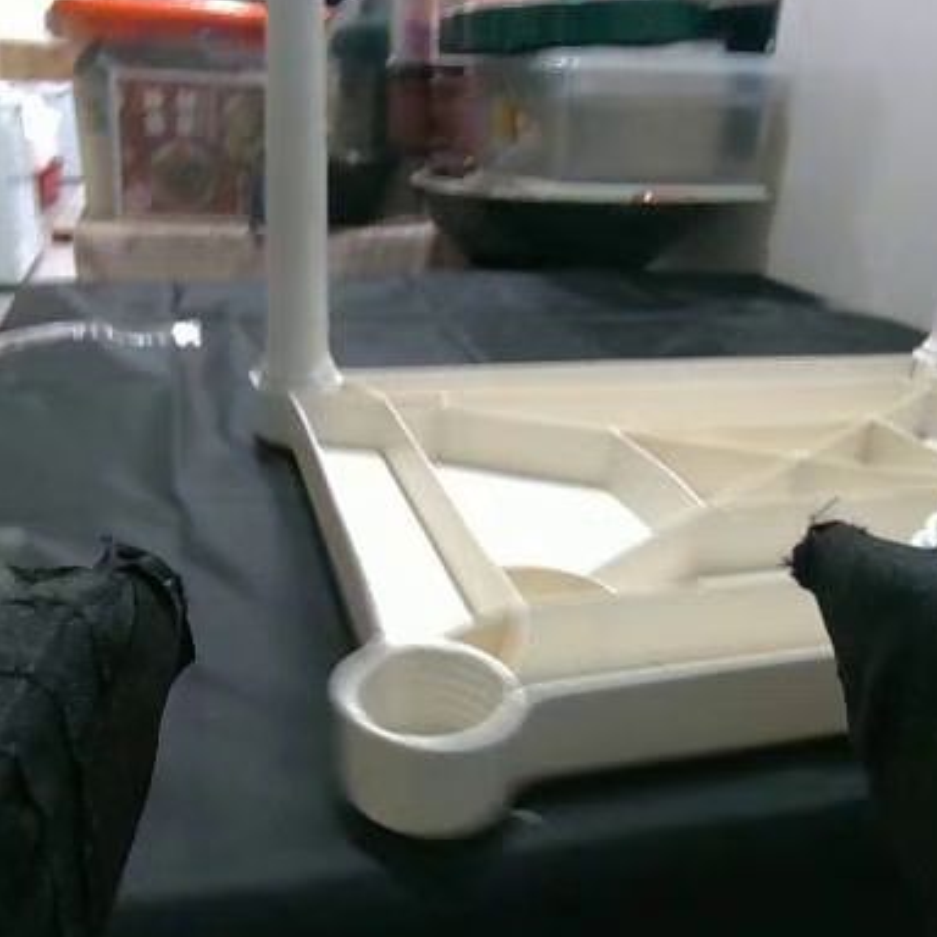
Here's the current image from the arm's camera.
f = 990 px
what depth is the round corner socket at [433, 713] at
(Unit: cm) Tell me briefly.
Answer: Looking through the camera, the round corner socket at [433, 713] is about 32.1 cm away.
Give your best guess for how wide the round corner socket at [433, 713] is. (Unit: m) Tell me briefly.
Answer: The real width of the round corner socket at [433, 713] is roughly 0.054 m.
